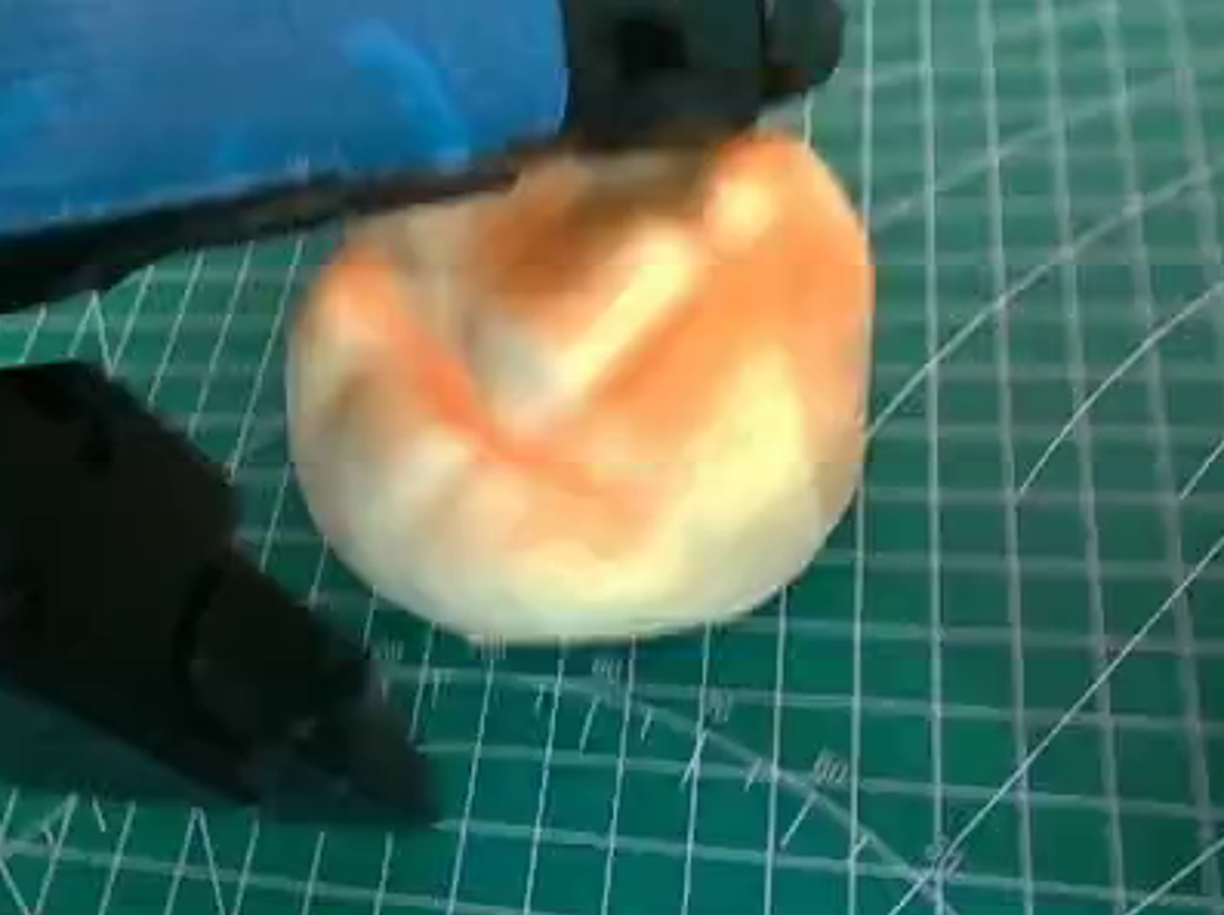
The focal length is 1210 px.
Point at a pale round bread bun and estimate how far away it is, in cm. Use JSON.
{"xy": [578, 392], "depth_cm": 13.7}
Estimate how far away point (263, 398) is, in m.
0.200
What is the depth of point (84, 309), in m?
0.221
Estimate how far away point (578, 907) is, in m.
0.147
